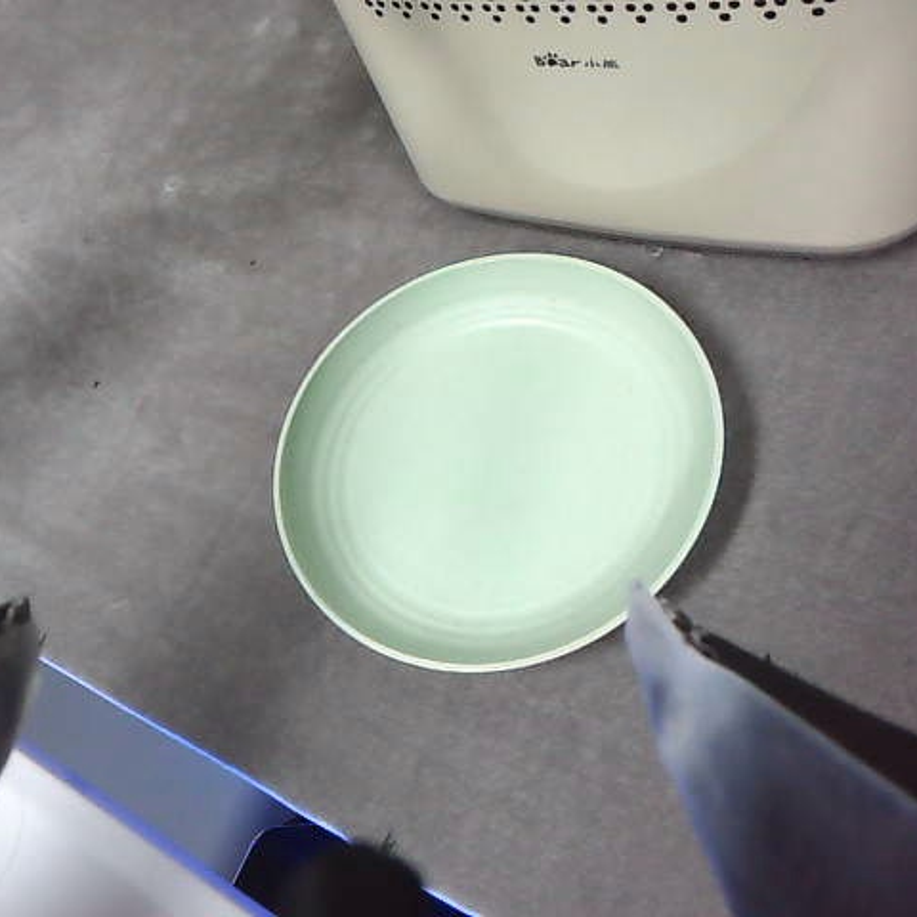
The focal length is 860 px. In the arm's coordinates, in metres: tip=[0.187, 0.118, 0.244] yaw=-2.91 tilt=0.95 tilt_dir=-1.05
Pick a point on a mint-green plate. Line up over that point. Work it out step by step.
Mint-green plate: pixel (499, 453)
Where the gripper would land: (566, 820)
Error right in the picture ≈ -0.009 m
Error up in the picture ≈ 0.151 m
Picture right, in the arm's axes = (cos(yaw), sin(yaw)) = (cos(-2.91), sin(-2.91)) = (-0.973, -0.230)
Picture up, in the arm's axes = (-sin(yaw), cos(yaw)) = (0.230, -0.973)
Move = error right · picture right + error up · picture up = -0.009 · (-0.973, -0.230) + 0.151 · (0.230, -0.973) = (0.043, -0.145) m
Goal = tip + move = (0.187, 0.118) + (0.043, -0.145) = (0.230, -0.027) m
Length of the move = √(0.043² + (-0.145)²) = 0.151 m
Already lined up (within 0.02 m)? 0.151 ≥ 0.02, so no
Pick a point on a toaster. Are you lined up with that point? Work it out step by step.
Toaster: pixel (723, 123)
Where the gripper would land: (566, 820)
Error right in the picture ≈ 0.097 m
Error up in the picture ≈ 0.216 m
Picture right, in the arm's axes = (cos(yaw), sin(yaw)) = (cos(-2.91), sin(-2.91)) = (-0.973, -0.230)
Picture up, in the arm's axes = (-sin(yaw), cos(yaw)) = (0.230, -0.973)
Move = error right · picture right + error up · picture up = 0.097 · (-0.973, -0.230) + 0.216 · (0.230, -0.973) = (-0.045, -0.232) m
Goal = tip + move = (0.187, 0.118) + (-0.045, -0.232) = (0.142, -0.114) m
Length of the move = √((-0.045)² + (-0.232)²) = 0.236 m
Lined up (within 0.02 m)? 0.236 ≥ 0.02, so no
